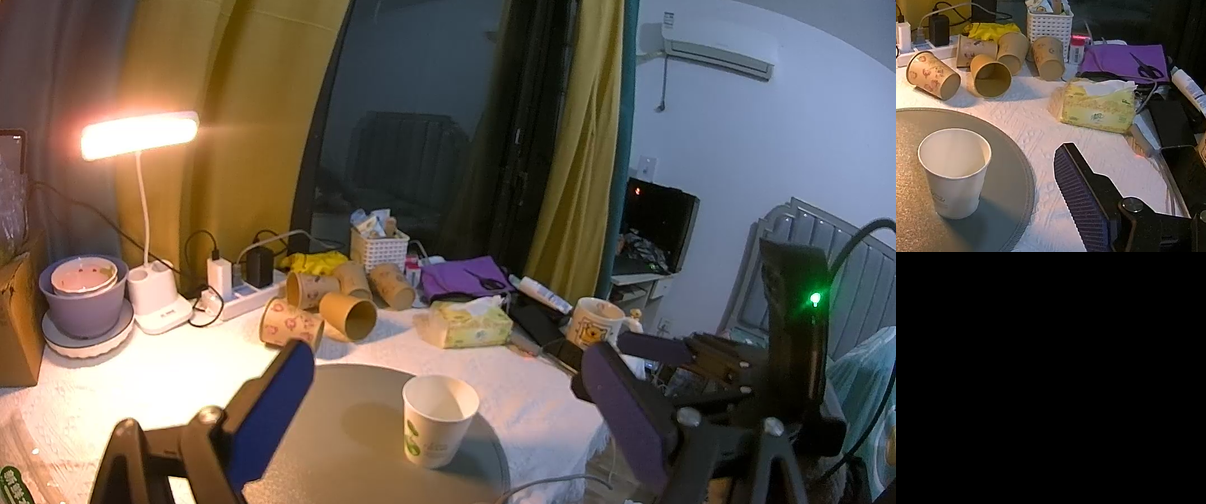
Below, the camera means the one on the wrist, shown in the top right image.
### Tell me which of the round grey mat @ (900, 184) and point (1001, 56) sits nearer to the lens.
The round grey mat @ (900, 184).

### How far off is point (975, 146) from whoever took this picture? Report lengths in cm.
29 centimetres.

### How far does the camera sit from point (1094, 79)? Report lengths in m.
0.57 metres.

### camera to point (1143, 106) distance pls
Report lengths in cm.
51 centimetres.

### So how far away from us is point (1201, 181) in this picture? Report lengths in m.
0.38 metres.

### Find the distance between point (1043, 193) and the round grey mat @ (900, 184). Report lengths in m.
0.18 metres.

